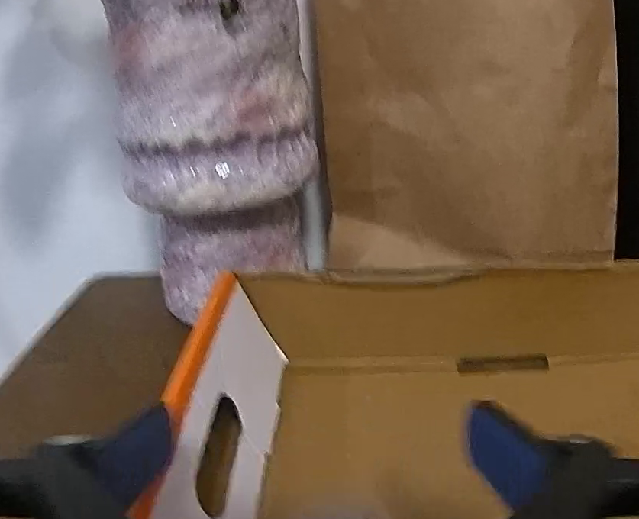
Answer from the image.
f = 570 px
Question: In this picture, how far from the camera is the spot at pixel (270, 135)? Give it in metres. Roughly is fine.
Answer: 0.33 m

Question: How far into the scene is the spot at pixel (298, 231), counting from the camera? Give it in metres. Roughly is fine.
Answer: 0.41 m

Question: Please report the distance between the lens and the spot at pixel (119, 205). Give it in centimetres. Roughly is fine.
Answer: 49 cm

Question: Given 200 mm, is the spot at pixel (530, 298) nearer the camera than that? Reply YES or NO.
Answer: NO

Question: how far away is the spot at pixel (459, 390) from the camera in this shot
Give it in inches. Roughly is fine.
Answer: 13 in

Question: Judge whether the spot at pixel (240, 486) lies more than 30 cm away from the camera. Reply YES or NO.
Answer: NO

